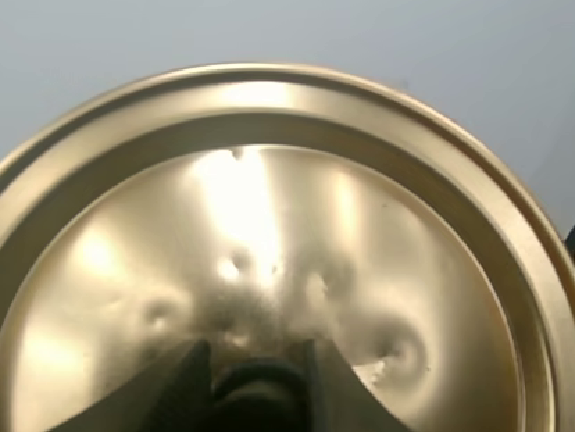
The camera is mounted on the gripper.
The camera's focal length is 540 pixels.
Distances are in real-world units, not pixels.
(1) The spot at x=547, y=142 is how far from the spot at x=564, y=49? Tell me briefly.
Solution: Close to 0.086 m.
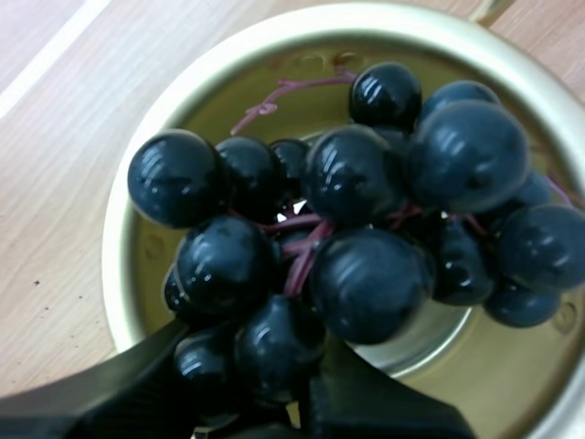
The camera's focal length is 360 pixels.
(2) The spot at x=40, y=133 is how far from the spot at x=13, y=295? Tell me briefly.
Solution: Close to 0.102 m.
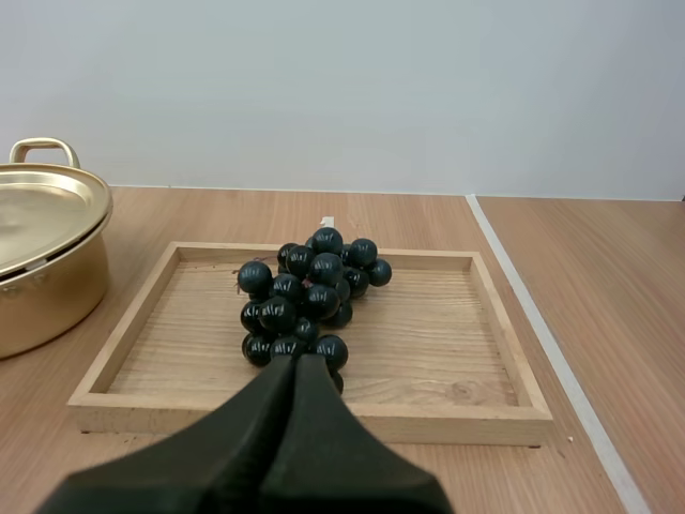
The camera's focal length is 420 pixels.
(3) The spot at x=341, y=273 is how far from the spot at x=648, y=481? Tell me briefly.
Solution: Close to 0.202 m.
